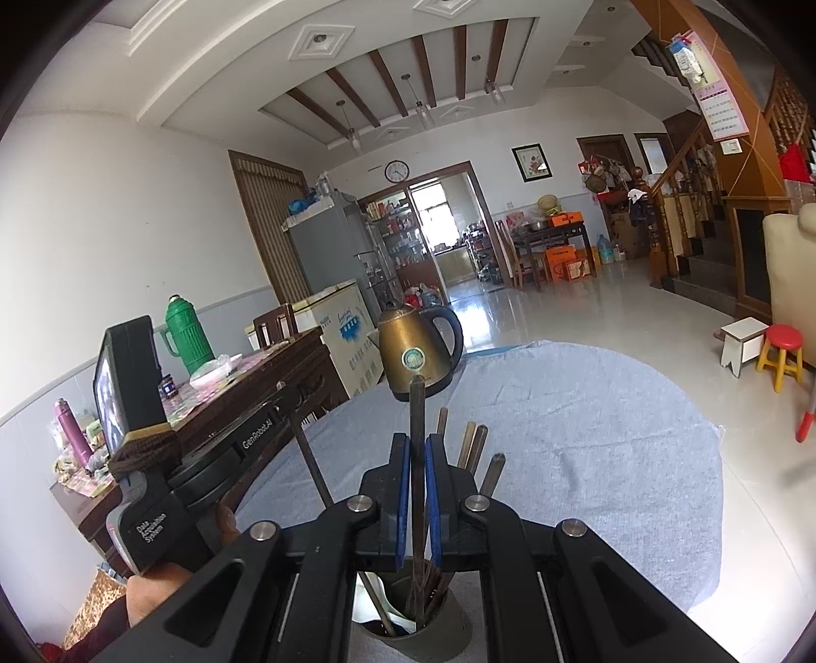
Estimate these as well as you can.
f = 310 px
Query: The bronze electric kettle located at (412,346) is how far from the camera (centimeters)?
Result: Roughly 71.8 centimeters from the viewpoint.
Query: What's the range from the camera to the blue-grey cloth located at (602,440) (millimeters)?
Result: That's 391 millimeters.
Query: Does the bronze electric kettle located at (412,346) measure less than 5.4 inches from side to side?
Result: no
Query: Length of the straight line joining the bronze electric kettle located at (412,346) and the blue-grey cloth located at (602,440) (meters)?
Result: I'd say 0.456 meters.
